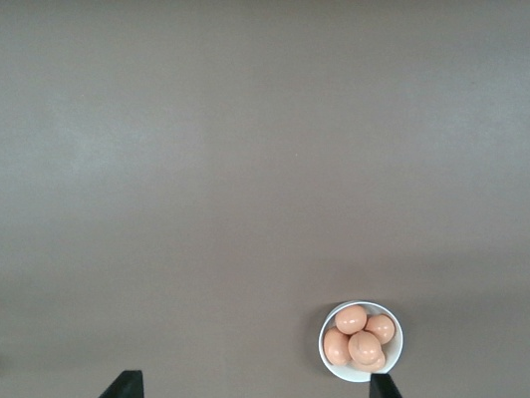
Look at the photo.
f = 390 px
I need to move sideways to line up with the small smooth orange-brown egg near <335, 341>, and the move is 84 mm right.
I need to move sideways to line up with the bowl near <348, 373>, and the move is 103 mm right.
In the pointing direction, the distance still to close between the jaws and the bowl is 360 mm.
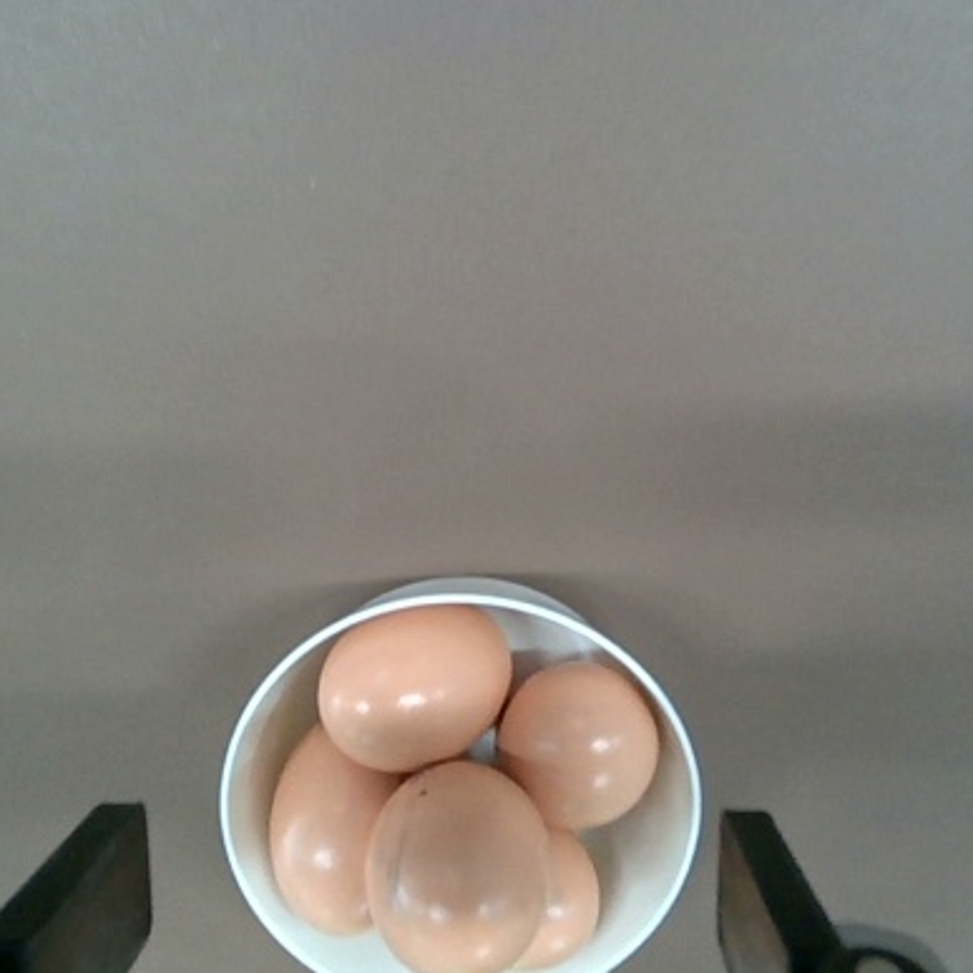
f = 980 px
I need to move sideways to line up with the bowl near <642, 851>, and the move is 46 mm right.
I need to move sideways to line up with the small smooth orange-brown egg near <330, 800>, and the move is 31 mm left.
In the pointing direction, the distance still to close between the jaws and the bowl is 79 mm.
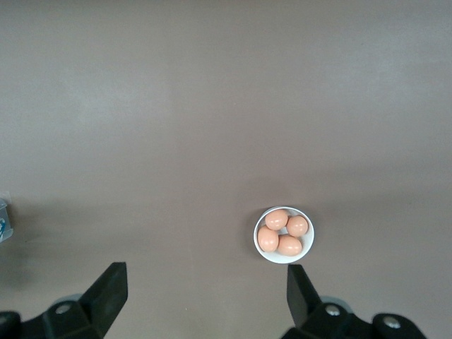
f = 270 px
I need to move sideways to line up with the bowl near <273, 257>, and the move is 106 mm right.
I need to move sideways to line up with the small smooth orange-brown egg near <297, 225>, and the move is 149 mm right.
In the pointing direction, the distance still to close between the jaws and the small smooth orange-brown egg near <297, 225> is 354 mm.
